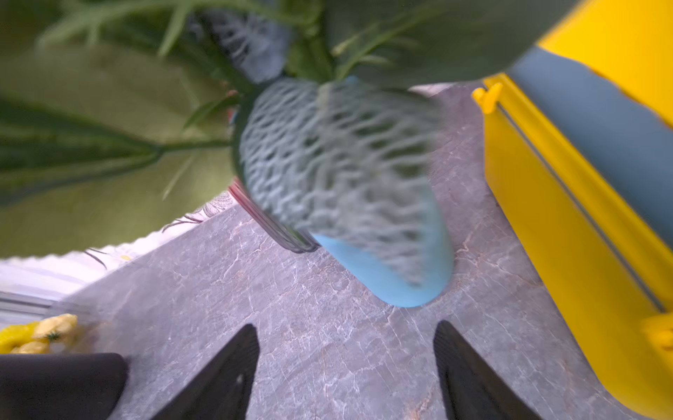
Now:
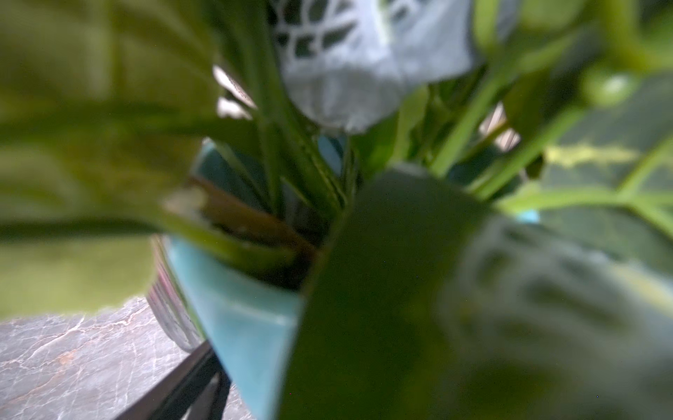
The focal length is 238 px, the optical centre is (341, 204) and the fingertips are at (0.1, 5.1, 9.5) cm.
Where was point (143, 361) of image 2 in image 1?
[276, 265]
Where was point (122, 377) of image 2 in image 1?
[269, 275]
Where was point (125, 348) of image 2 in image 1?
[264, 261]
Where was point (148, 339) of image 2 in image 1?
[274, 254]
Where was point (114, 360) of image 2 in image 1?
[262, 268]
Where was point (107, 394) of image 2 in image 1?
[266, 284]
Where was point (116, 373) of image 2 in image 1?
[265, 274]
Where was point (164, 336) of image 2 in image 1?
[282, 250]
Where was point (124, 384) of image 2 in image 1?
[271, 278]
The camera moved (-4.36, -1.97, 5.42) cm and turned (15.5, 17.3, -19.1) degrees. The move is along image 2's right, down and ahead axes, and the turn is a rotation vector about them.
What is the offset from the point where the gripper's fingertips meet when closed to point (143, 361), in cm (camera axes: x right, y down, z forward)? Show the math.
Match in image 1: (276, 265)
Lens distortion: small, but non-square pixels can throw off triangulation
Depth by eye ≈ 22.3 cm
Right of the camera ≈ -18.6 cm
Down from the camera ≈ 13.8 cm
Offset = (right, down, depth) - fingertips = (-18.6, 13.8, 22.3) - (0.1, 5.1, 9.5) = (-18.7, 8.7, 12.8) cm
Is that point where the fingertips would close? no
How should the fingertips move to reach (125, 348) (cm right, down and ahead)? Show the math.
Match in image 1: (264, 261)
Lens distortion: small, but non-square pixels can throw off triangulation
Depth by eye ≈ 23.1 cm
Right of the camera ≈ -21.1 cm
Down from the camera ≈ 13.1 cm
Offset = (right, down, depth) - fingertips = (-21.1, 13.1, 23.1) - (0.1, 5.1, 9.5) = (-21.2, 8.0, 13.6) cm
Is that point where the fingertips would close? no
